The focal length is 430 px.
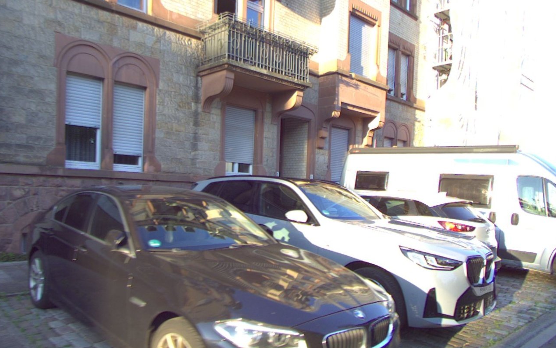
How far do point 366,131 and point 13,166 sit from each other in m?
11.5

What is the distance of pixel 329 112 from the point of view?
44.1ft

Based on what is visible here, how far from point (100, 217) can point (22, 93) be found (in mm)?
4835

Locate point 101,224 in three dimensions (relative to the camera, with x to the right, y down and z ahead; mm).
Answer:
(-1659, 452, 3899)

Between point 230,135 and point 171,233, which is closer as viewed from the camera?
point 171,233

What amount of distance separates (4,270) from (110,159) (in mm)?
3807

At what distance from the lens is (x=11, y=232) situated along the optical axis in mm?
7170

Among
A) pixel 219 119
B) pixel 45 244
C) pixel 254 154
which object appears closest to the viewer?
pixel 45 244

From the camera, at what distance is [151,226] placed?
5532 millimetres

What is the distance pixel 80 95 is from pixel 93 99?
290 mm

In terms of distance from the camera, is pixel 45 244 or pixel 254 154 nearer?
pixel 45 244

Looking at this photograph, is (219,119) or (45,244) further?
(219,119)

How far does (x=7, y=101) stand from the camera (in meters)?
7.17

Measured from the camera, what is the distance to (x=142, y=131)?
370 inches

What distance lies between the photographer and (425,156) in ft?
32.9

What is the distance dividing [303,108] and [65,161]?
7.27 metres

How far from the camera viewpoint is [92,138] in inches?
361

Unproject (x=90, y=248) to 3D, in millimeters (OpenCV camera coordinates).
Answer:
(-1706, 651, 3741)

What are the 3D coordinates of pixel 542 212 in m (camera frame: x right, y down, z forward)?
(5.56, 0.81, 9.97)

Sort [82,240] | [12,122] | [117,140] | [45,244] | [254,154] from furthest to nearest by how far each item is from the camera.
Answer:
[254,154], [117,140], [12,122], [45,244], [82,240]

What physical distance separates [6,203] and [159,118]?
12.0 ft

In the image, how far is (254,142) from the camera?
11.9 metres

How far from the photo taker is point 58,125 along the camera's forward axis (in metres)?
7.85
